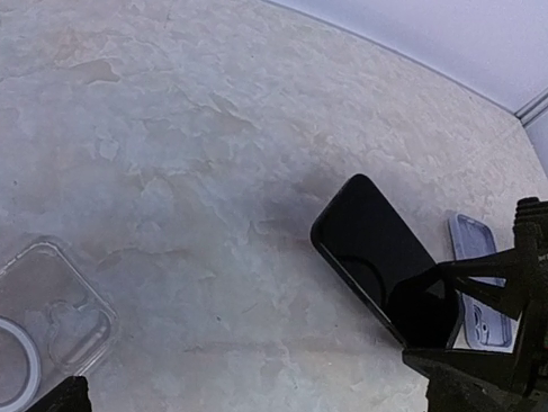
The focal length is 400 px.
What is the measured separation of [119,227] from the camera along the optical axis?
24.1cm

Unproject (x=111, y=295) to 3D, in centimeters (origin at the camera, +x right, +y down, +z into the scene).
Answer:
(-9.6, 5.3, 21.9)

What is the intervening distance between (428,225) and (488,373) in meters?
0.213

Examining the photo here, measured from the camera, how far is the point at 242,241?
279 millimetres

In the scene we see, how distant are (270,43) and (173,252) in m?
0.274

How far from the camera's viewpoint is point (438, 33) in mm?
572

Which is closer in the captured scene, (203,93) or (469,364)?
(469,364)

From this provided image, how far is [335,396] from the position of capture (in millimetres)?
252

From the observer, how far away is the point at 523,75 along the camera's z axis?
0.663 m

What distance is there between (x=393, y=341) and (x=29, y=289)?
0.264 meters

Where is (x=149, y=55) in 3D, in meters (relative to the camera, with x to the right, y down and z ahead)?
(-0.110, -0.134, 0.324)

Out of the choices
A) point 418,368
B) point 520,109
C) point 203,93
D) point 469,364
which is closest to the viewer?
point 469,364

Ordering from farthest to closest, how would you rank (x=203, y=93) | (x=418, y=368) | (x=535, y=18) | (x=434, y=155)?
(x=535, y=18) → (x=434, y=155) → (x=203, y=93) → (x=418, y=368)

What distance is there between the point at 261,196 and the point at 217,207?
39 mm

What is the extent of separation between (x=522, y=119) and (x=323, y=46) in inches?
22.76

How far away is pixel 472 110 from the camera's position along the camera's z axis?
59.4 cm

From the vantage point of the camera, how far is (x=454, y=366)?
210 millimetres

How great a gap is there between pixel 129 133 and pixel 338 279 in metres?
0.192

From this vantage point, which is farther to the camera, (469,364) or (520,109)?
(520,109)

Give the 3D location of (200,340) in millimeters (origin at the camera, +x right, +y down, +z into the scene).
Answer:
(-44, 82, 231)

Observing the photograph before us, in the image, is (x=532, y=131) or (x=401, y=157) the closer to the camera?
(x=401, y=157)

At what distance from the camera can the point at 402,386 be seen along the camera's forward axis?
0.281m

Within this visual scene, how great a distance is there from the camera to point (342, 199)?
252 millimetres
